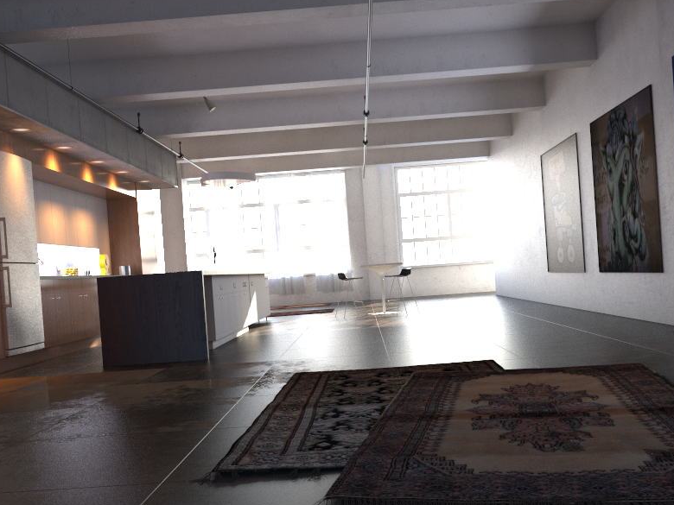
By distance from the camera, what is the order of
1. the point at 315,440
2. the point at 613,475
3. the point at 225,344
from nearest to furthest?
the point at 613,475, the point at 315,440, the point at 225,344

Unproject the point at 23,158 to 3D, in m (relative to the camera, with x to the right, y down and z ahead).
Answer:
(-3.69, -1.11, 9.07)

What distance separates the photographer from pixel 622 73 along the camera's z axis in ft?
31.2

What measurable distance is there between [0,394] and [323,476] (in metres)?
4.40

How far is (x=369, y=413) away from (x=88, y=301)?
7677mm

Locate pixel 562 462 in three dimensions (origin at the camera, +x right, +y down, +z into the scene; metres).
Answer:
(0.88, 0.82, 2.96)

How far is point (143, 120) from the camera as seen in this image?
44.5 ft

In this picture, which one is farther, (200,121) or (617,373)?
(200,121)

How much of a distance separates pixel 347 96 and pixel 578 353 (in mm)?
8053

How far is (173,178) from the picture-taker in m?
14.6

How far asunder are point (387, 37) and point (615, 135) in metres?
3.28

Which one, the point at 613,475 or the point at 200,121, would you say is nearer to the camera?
the point at 613,475

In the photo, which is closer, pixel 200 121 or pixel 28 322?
pixel 28 322

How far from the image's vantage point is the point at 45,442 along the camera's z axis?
423cm

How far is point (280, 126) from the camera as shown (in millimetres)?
13519

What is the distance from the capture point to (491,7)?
9.54 meters

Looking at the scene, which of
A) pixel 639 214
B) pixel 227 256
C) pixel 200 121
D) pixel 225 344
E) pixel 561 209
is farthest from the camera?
pixel 227 256

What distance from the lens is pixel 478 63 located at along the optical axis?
1048 cm

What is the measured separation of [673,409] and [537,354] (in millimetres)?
2877

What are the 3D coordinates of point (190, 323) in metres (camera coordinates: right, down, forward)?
(-1.57, 0.76, 8.19)

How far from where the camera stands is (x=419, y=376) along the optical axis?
5584mm

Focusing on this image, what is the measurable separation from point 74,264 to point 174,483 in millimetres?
10231

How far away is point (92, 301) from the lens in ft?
36.6
